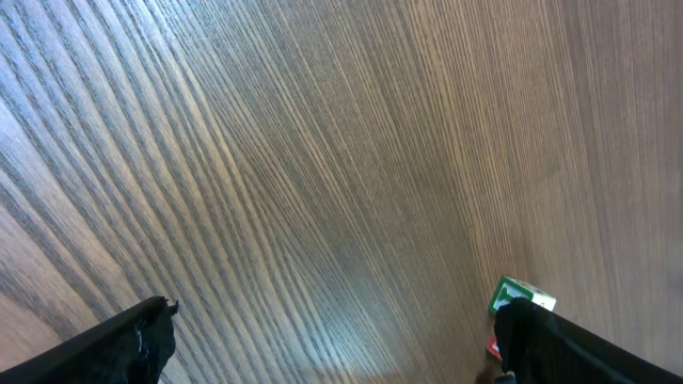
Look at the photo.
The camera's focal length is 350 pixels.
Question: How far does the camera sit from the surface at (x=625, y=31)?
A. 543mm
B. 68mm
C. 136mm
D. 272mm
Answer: D

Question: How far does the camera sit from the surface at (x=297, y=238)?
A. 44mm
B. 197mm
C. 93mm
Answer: B

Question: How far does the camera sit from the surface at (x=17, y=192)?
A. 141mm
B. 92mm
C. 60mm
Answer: A

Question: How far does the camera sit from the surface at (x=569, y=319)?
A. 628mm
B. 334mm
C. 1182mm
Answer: B

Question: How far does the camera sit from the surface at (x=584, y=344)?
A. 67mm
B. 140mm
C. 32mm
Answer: A

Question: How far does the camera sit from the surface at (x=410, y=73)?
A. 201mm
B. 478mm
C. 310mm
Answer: A

